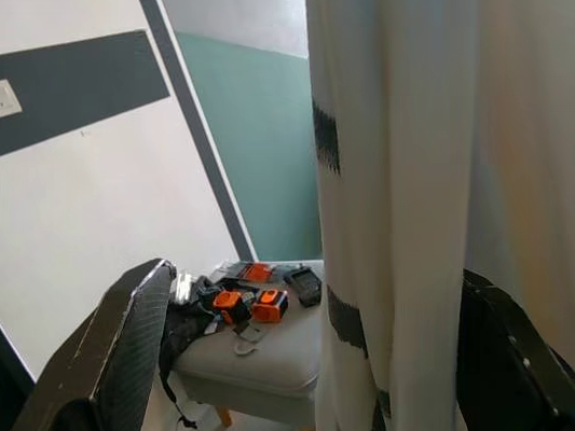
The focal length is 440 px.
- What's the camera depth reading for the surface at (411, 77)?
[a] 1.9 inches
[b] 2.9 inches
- [b] 2.9 inches
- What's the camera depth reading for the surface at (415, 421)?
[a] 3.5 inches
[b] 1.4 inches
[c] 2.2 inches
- [a] 3.5 inches
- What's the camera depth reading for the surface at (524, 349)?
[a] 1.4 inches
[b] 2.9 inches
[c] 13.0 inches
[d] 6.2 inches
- [b] 2.9 inches
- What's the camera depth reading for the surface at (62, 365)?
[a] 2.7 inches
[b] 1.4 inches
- [a] 2.7 inches
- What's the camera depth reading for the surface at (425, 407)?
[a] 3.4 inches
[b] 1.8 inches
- [a] 3.4 inches
